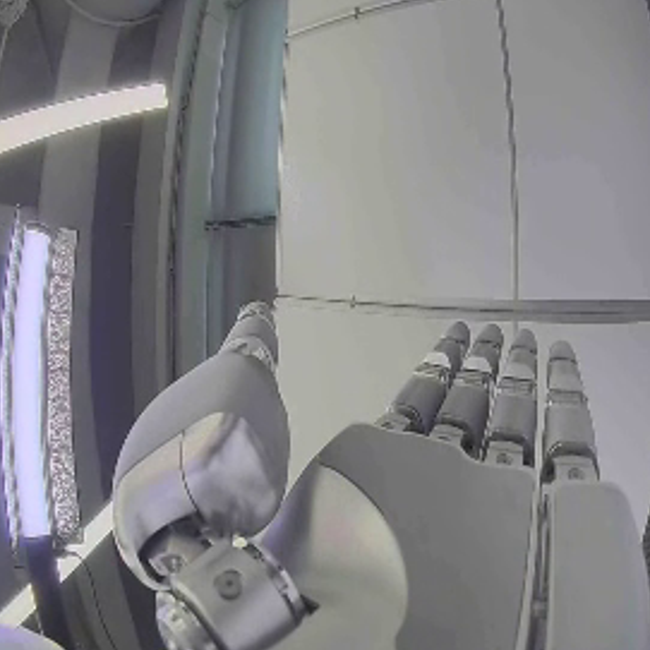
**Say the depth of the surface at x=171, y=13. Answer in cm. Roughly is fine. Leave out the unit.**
154

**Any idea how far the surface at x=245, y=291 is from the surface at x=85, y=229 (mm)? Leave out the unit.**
959

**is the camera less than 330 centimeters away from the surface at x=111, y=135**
Yes.

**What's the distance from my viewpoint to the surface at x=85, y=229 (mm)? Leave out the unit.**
1511

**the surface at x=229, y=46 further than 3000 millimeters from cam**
No.

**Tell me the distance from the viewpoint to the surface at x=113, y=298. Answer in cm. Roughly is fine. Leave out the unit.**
167

